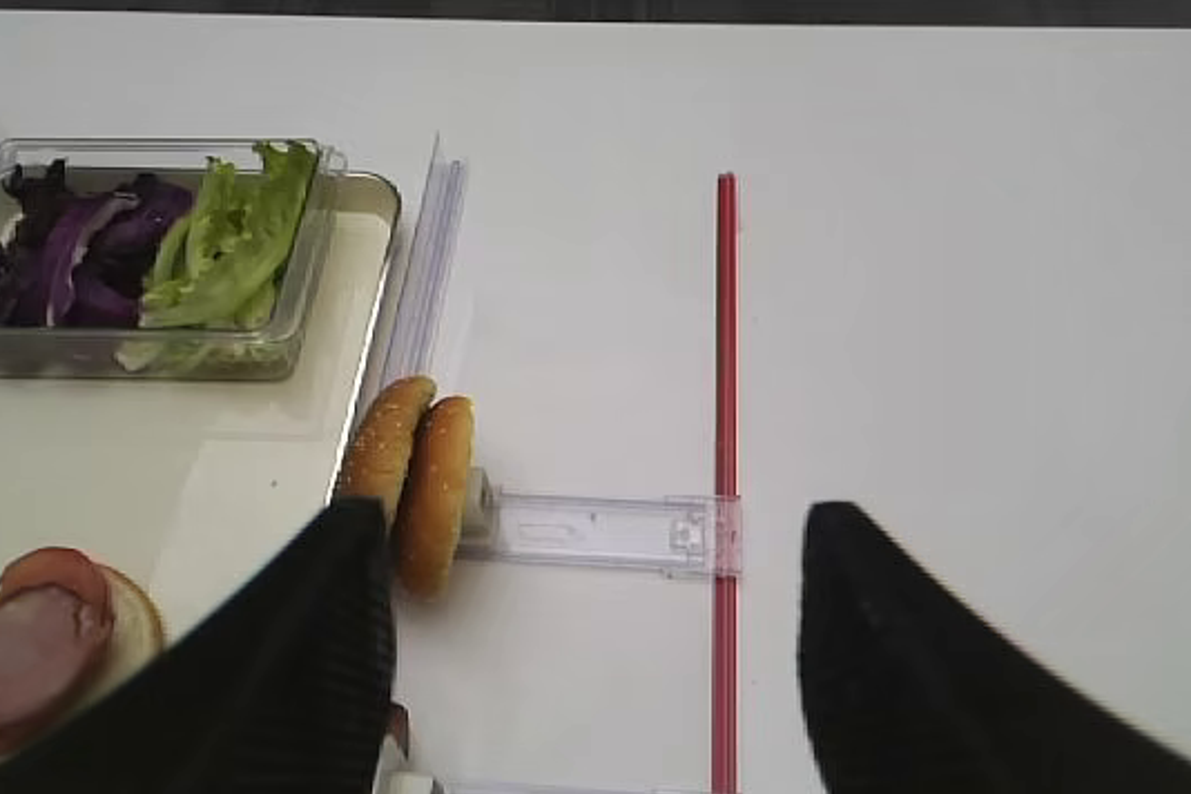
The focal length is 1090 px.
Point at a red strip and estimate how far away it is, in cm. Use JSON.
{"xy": [728, 221], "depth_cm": 62.7}
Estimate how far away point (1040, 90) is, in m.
0.684
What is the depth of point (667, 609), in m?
0.492
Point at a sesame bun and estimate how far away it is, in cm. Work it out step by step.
Position in the image: (429, 516)
Edges: (413, 593), (459, 398)
Span in the image = sqrt((459 - 413)**2 + (593 - 398)**2) = 200 px
Physical span ~ 8.4 cm
Distance from the camera = focal length * physical span / span in the image = 1090 * 8.4 / 200 = 45.8 cm
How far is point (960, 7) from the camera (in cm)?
173.2
